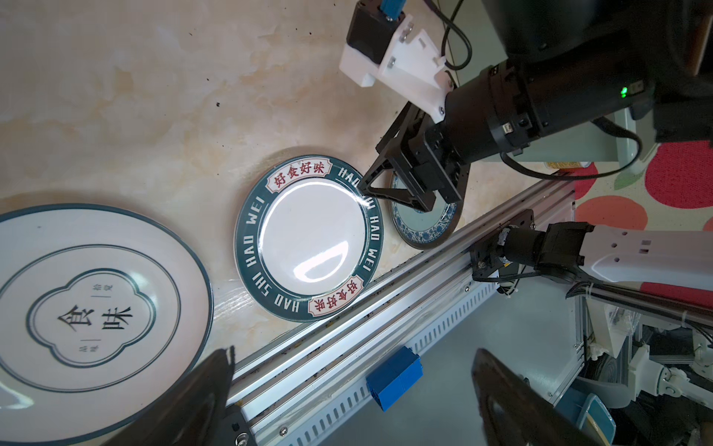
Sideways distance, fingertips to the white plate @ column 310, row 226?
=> Left by 0.050 m
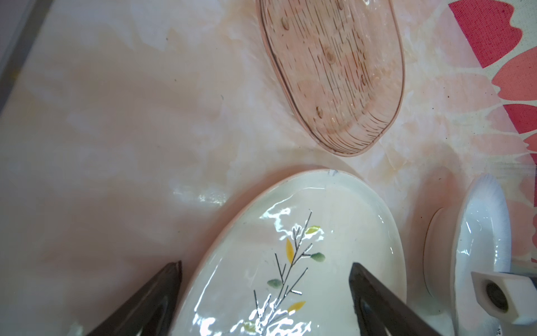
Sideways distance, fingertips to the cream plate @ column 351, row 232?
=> Right by 0.073 m
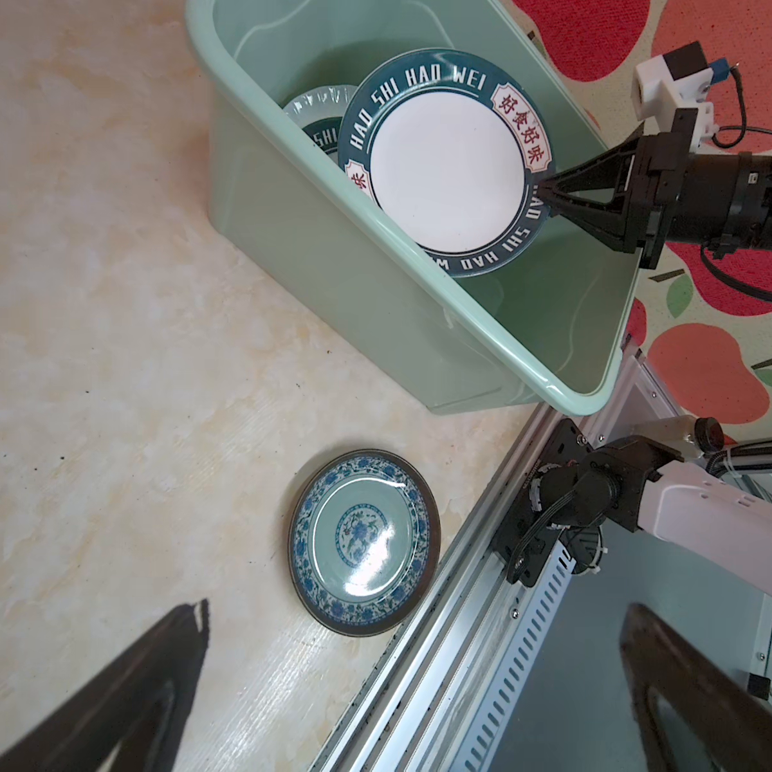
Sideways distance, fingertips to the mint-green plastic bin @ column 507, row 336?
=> Right by 0.065 m
